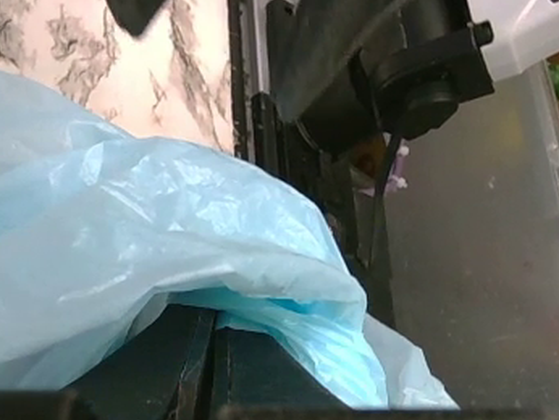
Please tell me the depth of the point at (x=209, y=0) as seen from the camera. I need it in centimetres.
The camera is 44.6cm from the point at (x=209, y=0).
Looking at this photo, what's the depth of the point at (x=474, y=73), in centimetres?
Close to 36.9cm.
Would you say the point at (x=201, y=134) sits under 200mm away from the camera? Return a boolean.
false
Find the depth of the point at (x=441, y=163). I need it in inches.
I'd estimate 24.2in.
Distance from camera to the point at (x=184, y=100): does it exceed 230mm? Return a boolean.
true
